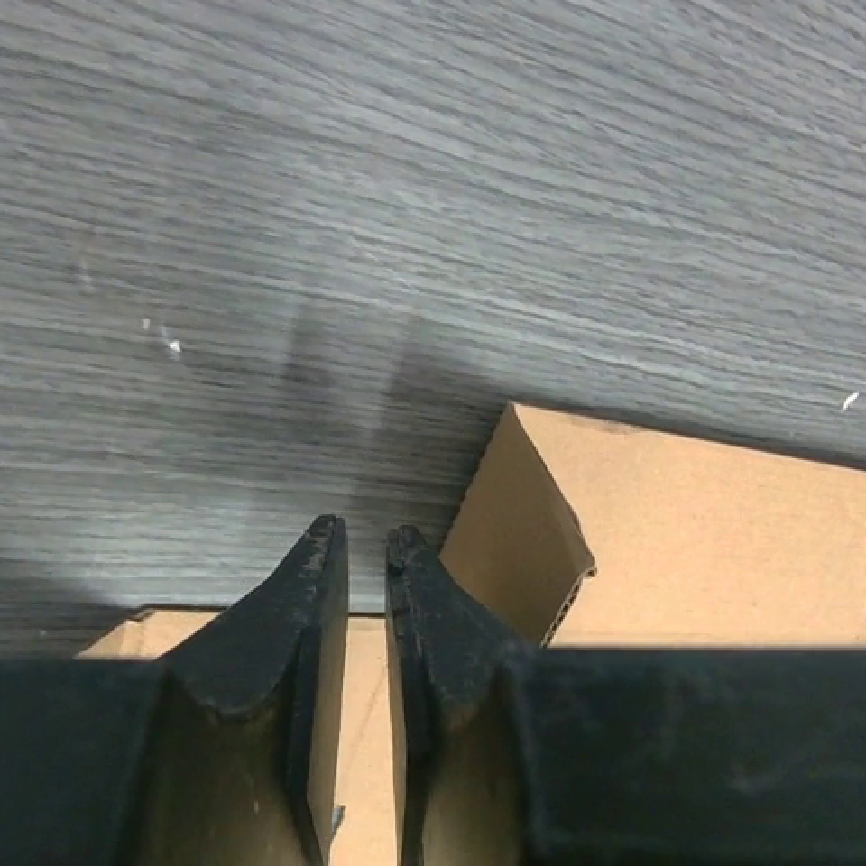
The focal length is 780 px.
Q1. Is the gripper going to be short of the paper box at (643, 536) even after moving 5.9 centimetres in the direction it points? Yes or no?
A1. No

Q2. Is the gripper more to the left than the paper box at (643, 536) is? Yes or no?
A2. Yes

